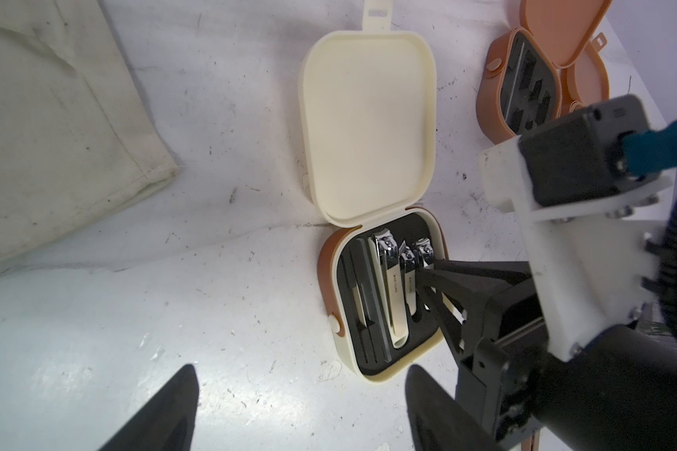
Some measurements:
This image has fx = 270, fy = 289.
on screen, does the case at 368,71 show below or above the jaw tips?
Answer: Above
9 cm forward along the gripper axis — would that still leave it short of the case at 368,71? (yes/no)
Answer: Yes
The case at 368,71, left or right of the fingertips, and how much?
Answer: Right 4.0 cm
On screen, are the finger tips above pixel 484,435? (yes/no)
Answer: Yes
